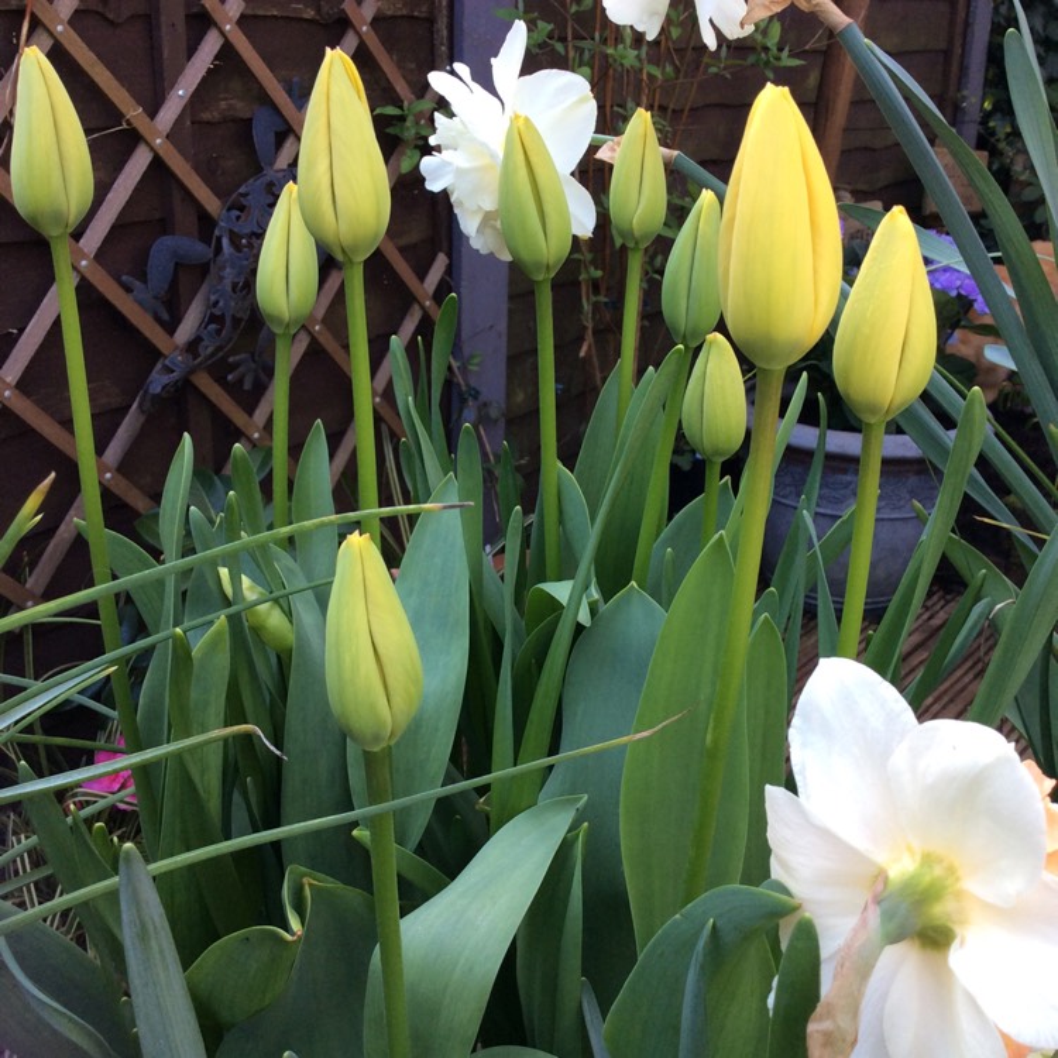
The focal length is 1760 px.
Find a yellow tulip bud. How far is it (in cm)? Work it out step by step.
Position in the image: (779, 237)
Endpoints: (779, 88), (779, 367)
Apparent size = 367 - 88 = 279 px
Actual size ≈ 6.5 cm
Distance from the camera = focal length × actual size / apparent size = 1760 × 6.5 / 279 = 41.0 cm
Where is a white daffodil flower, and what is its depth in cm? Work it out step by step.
Position in the image: (490, 134)
Endpoints: (464, 233), (524, 24)
Apparent size = √((524 - 464)² + (233 - 24)²) = 217 px
Actual size ≈ 8.0 cm
Distance from the camera = focal length × actual size / apparent size = 1760 × 8.0 / 217 = 64.9 cm
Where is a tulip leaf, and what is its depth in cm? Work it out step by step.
Position in the image: (600, 775)
Endpoints: (604, 1003), (625, 588)
Apparent size = √((625 - 604)² + (1003 - 588)²) = 416 px
Actual size ≈ 13.6 cm
Distance from the camera = focal length × actual size / apparent size = 1760 × 13.6 / 416 = 57.5 cm
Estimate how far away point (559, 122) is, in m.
0.646
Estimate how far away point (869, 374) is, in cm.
44.1
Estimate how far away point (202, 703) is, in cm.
56.4
